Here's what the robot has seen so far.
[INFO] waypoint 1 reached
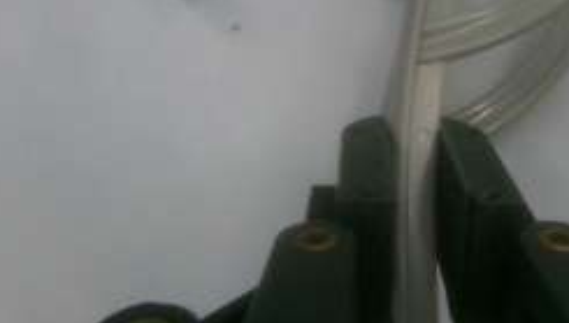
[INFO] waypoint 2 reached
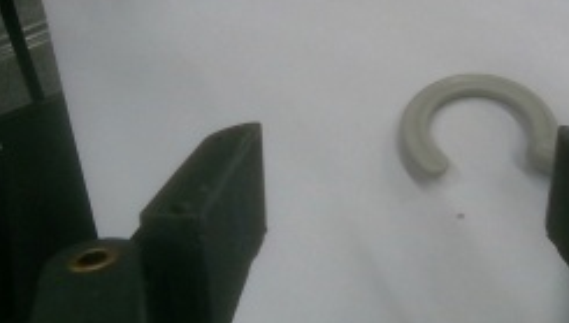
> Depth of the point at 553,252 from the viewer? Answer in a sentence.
The estimated depth of the point at 553,252 from the camera is 17.5 centimeters.
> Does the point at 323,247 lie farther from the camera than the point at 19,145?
No
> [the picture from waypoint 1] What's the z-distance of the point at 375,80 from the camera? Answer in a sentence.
The camera's distance to the point at 375,80 comes out to 13.9 centimeters.
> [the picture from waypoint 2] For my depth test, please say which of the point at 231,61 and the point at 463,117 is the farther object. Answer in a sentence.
Seen from the camera, of the point at 231,61 and the point at 463,117 the further one is the point at 231,61.
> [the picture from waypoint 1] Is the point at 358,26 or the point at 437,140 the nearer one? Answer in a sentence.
Between the point at 358,26 and the point at 437,140, the one closer to the camera is the point at 437,140.
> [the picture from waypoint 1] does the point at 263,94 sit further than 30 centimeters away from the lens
No
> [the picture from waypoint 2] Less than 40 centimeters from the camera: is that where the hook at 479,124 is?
Yes
